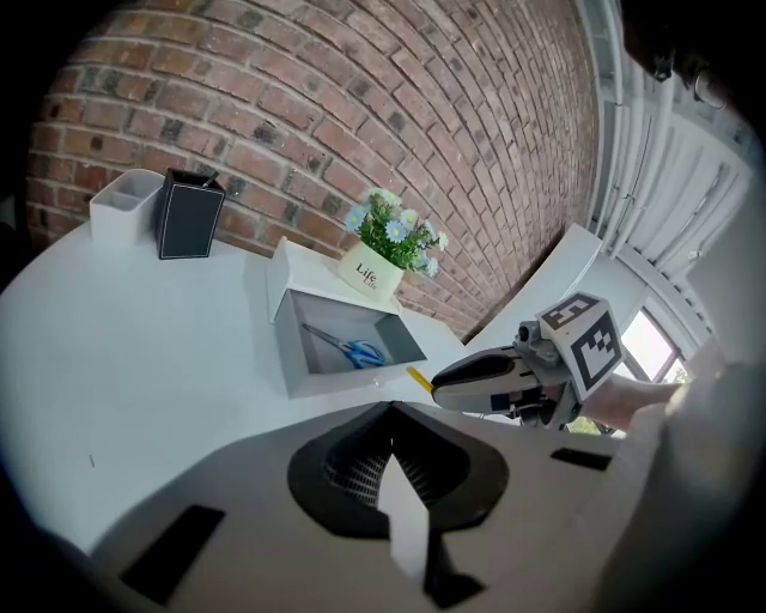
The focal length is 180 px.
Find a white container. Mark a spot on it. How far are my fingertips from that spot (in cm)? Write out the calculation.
Where the fingertips would meet: at (397, 392), depth: about 11.0 cm
White container: at (363, 267), depth: about 31.4 cm
Ahead = object depth - fingertip depth = 31.4 - 11.0 = 20.4 cm
Right of the fingertips: about -4.6 cm
Down from the fingertips: about -12.9 cm
Distance = sqrt(ahead^2 + right^2 + down^2) = sqrt(20.4^2 + (-4.6)^2 + (-12.9)^2) = 24.6 cm
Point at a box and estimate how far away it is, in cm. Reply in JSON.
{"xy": [315, 366], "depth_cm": 22.6}
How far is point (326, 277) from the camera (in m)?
0.290
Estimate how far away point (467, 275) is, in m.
0.794
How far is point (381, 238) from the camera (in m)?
0.303
